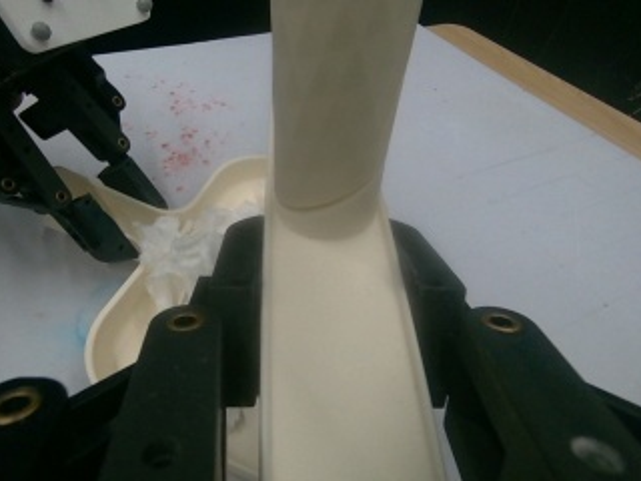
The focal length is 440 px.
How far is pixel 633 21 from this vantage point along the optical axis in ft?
4.468

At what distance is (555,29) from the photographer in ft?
4.289

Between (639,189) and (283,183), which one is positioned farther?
(639,189)

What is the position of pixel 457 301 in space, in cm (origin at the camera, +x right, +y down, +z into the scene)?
(2.5, 1.1, 8.1)

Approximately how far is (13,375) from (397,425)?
18.9cm

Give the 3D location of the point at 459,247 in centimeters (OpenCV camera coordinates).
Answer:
(8.3, 0.4, 26.9)

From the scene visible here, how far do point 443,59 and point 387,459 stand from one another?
460 mm

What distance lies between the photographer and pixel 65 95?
19.5cm

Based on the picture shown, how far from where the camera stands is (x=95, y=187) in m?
0.217

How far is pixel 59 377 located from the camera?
0.602 feet

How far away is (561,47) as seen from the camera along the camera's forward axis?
4.444ft

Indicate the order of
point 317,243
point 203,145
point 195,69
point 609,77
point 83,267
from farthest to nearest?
point 609,77 > point 195,69 > point 203,145 > point 83,267 > point 317,243

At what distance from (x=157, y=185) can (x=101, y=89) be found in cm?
7.9

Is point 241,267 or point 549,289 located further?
point 549,289

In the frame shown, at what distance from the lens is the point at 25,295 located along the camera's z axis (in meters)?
0.210

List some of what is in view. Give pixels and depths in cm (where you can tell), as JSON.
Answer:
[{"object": "cream brush handle", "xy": [341, 151], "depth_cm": 8.6}, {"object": "pan", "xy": [161, 301]}]

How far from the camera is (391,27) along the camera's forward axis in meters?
0.070

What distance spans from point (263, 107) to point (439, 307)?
0.309 meters
